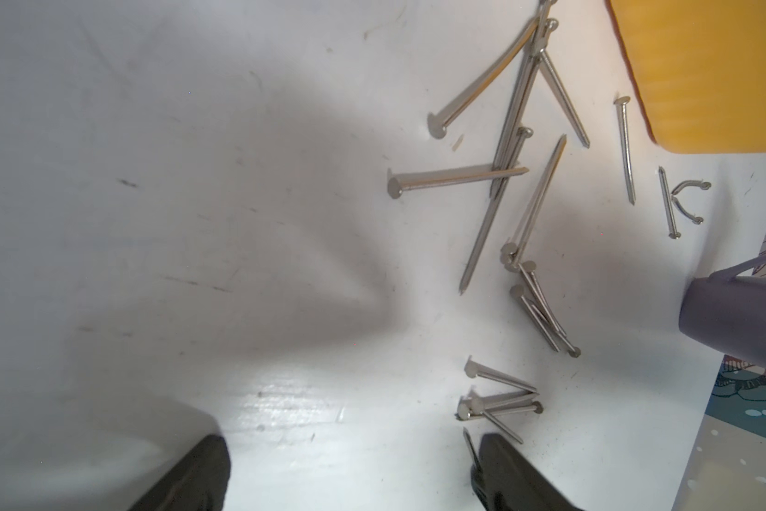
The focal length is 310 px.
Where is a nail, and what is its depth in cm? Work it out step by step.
Position in the image: (622, 100)
Endpoints: (622, 96), (627, 191)
Apparent size = sqrt((627 - 622)^2 + (191 - 96)^2) = 95 px
Actual size: about 6.0 cm
Depth = focal length * actual size / apparent size = 310 * 6.0 / 95 = 19.6 cm
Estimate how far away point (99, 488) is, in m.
0.082
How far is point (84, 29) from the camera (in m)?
0.065
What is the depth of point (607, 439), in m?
0.279
